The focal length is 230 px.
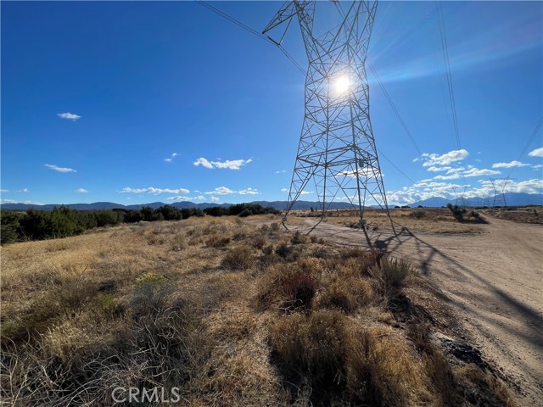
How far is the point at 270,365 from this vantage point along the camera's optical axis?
3209mm

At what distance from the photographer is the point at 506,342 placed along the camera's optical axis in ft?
13.4

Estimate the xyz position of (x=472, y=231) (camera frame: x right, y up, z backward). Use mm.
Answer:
(14565, -2063, -16547)

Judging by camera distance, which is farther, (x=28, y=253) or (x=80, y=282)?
(x=28, y=253)

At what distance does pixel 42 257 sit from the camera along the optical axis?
8492 millimetres

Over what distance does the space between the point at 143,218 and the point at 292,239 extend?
3642cm

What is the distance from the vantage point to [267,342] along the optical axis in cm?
368

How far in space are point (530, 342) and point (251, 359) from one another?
500 centimetres

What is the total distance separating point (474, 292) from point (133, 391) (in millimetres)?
7892

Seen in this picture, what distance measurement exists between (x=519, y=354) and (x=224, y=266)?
7004 millimetres

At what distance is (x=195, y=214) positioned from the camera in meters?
47.9

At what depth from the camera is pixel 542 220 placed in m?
26.1

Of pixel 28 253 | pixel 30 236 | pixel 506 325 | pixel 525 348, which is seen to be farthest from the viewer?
pixel 30 236

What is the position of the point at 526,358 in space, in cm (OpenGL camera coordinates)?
(411, -250, -368)

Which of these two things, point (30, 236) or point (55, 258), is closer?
point (55, 258)

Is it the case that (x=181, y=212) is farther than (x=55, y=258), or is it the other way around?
(x=181, y=212)

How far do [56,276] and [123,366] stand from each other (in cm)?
520

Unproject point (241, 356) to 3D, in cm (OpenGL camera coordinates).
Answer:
(-43, -220, -328)

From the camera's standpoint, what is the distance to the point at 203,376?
2.79m

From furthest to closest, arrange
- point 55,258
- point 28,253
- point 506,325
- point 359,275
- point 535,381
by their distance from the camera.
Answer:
point 28,253, point 55,258, point 359,275, point 506,325, point 535,381

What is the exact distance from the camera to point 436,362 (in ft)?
10.1

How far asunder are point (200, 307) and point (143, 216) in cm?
4195

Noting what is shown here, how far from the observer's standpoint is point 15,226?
16266 millimetres
